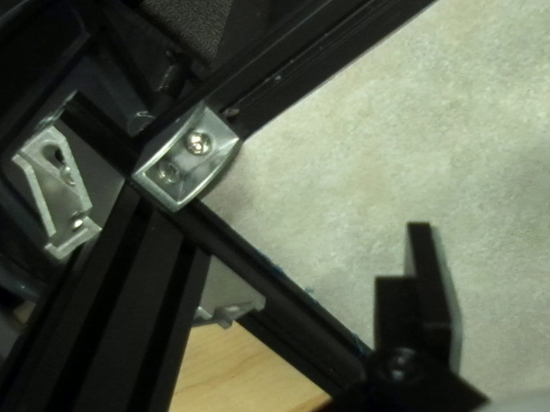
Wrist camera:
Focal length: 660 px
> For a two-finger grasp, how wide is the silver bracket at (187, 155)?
23 millimetres
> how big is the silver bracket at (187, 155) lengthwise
35 millimetres
